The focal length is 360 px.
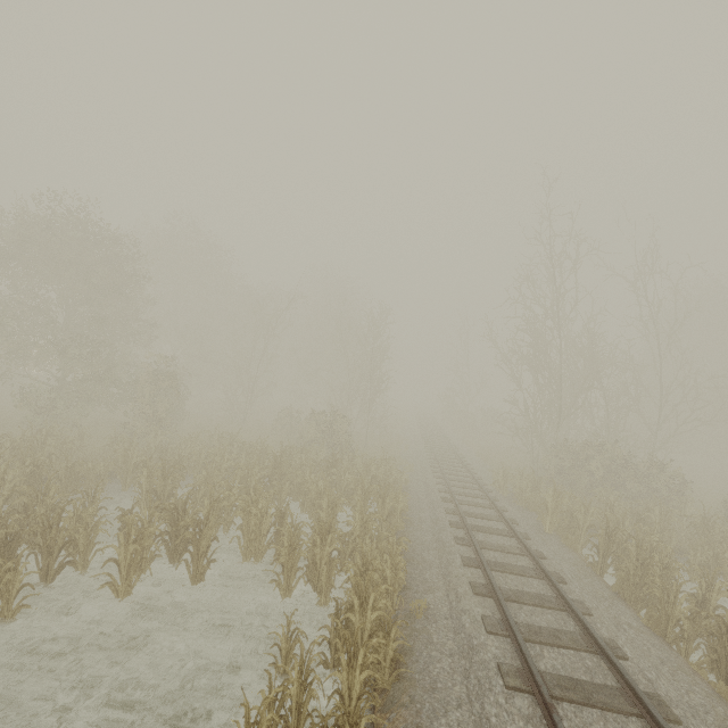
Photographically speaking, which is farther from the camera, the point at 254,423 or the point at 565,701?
the point at 254,423

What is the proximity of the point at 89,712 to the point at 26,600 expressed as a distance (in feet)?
11.3

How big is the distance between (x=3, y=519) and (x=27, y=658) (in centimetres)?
271

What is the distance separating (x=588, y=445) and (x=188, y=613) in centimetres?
1876

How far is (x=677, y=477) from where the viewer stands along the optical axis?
17.3 m

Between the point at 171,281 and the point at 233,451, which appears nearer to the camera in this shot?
the point at 233,451

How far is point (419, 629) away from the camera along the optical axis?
22.6 ft

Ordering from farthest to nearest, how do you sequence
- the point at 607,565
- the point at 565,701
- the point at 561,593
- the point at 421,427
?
the point at 421,427
the point at 607,565
the point at 561,593
the point at 565,701

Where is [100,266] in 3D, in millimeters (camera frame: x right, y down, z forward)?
(-13700, -5060, 18938)

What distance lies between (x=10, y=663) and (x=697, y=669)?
12089 mm

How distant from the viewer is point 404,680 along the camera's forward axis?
580 centimetres

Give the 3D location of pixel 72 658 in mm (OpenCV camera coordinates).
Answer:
(-5004, 5043, 6242)

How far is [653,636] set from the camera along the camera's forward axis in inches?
300

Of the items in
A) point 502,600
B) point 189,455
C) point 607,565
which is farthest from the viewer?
point 189,455

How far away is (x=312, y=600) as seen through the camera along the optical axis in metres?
8.54

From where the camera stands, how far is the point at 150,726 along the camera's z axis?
531 cm

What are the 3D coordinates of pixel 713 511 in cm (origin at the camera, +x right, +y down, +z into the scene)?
(1787, 752, 1859)

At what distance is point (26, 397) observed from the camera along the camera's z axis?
674 inches

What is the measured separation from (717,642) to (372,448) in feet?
56.3

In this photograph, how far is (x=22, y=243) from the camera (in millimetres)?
16656

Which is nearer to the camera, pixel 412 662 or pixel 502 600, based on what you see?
pixel 412 662
